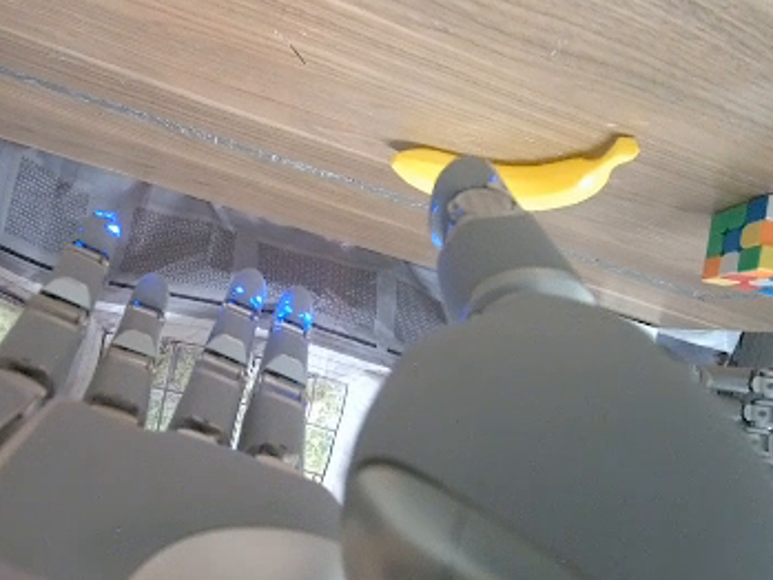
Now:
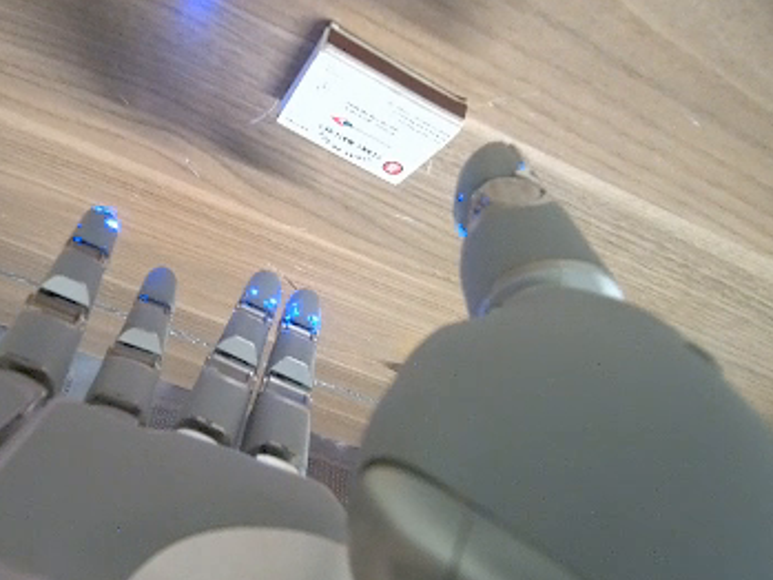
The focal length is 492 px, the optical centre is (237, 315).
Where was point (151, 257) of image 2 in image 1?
[160, 39]
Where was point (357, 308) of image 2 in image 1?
[361, 77]
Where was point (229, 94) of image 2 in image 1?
out of view
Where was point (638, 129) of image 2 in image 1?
out of view
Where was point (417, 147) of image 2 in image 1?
out of view
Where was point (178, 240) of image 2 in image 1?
[186, 12]
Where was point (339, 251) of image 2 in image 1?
[344, 7]
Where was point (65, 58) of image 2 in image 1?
out of view
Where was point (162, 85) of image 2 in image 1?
out of view
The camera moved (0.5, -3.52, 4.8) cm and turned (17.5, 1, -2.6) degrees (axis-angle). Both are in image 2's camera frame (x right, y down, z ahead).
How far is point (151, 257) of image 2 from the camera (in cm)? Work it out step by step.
In image 1: (160, 39)
Lens distortion: small, but non-square pixels can throw off triangulation
Depth by eye ≈ 35.2 cm
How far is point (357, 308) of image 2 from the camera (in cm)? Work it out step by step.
In image 1: (361, 77)
Lens distortion: small, but non-square pixels can throw off triangulation
Depth by eye ≈ 33.3 cm
